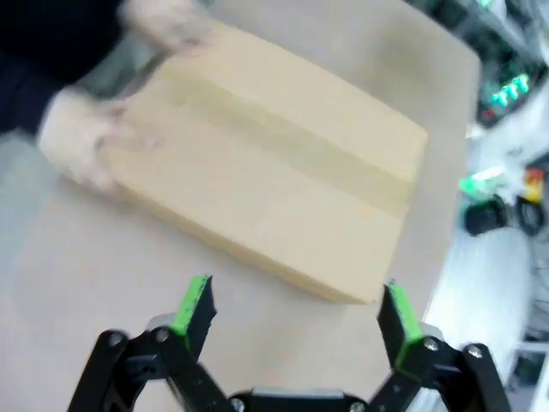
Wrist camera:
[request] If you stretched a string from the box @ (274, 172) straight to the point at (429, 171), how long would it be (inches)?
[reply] Roughly 12.5 in.
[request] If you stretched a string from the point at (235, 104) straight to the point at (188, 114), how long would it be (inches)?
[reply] Roughly 2.2 in.
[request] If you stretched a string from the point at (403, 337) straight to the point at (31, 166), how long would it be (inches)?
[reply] Roughly 20.7 in.
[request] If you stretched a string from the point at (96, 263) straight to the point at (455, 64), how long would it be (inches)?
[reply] Roughly 32.3 in.
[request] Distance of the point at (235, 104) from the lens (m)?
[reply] Roughly 0.344 m.
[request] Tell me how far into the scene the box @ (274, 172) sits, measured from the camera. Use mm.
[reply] Roughly 331 mm.
